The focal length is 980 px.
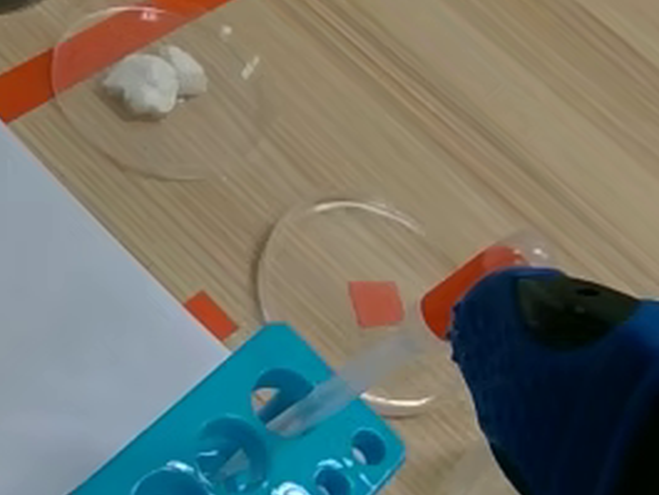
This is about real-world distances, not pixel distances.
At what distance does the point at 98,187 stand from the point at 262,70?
0.104 meters

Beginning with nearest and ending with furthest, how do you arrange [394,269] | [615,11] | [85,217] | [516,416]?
[516,416]
[85,217]
[394,269]
[615,11]

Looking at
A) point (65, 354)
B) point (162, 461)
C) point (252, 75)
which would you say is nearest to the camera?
point (162, 461)

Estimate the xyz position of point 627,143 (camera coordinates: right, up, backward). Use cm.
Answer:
(14.1, 5.0, -49.8)

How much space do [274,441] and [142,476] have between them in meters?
0.036

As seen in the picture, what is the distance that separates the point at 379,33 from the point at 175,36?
0.105m

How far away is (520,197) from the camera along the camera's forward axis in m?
0.445

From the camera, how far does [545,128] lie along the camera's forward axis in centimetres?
47.9

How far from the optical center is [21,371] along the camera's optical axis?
0.977ft

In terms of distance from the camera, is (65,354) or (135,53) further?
(135,53)

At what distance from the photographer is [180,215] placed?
360 mm

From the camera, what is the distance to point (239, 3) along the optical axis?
1.446 ft

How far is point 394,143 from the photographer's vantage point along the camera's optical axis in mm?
431

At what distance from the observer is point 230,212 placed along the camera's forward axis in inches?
14.62

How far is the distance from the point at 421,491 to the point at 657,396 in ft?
0.846

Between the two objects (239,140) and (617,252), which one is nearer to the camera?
(239,140)

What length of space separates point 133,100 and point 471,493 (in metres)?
0.190

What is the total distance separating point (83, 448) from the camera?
0.293 m

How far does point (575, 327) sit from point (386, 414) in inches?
9.96

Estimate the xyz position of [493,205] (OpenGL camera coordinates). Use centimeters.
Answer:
(6.8, 1.8, -43.5)

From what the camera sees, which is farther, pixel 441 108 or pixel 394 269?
pixel 441 108

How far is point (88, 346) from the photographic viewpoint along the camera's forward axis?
1.027 feet

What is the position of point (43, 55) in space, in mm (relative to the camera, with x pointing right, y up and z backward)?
(-113, 76, -375)
